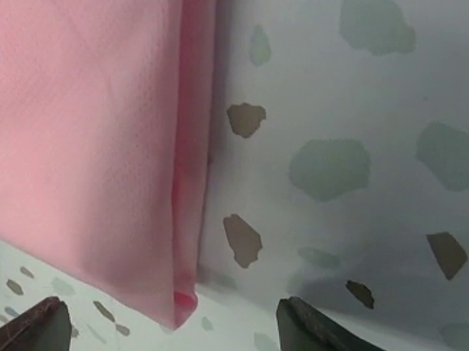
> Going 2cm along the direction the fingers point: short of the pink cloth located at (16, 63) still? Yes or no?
yes
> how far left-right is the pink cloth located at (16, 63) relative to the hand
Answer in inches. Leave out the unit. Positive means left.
1.5
